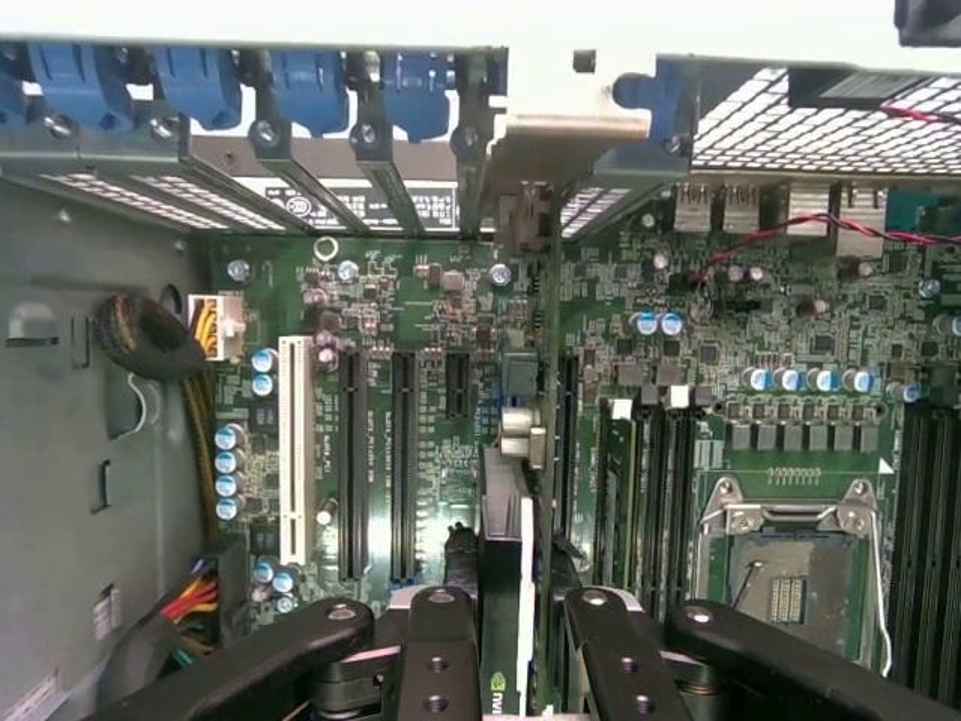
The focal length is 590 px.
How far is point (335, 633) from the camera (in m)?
0.091
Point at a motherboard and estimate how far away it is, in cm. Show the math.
Pixel: (736, 389)
Opposite edges: (217, 400), (905, 449)
Apparent span = √((905 − 217)² + (449 − 400)²) = 690 px
Actual span ≈ 27.4 cm
Distance = focal length × actual span ÷ apparent span = 590 × 27.4 ÷ 690 = 23.4 cm
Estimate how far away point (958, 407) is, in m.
0.225
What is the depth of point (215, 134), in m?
0.117
